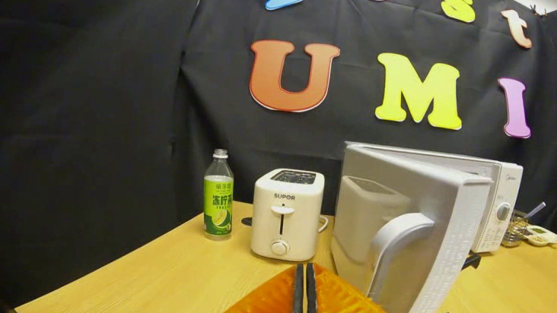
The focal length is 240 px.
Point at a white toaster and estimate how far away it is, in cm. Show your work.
Location: (287, 203)
Endpoints: (253, 210), (319, 218)
Span in pixels = sqrt((319 - 253)^2 + (218 - 210)^2) = 66 px
Physical span: about 11.1 cm
Distance = focal length * physical span / span in pixels = 240 * 11.1 / 66 = 40.4 cm
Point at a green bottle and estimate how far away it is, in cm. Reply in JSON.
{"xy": [219, 178], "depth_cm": 43.3}
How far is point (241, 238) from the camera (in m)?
0.47
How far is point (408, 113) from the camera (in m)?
0.79
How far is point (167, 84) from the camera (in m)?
0.67
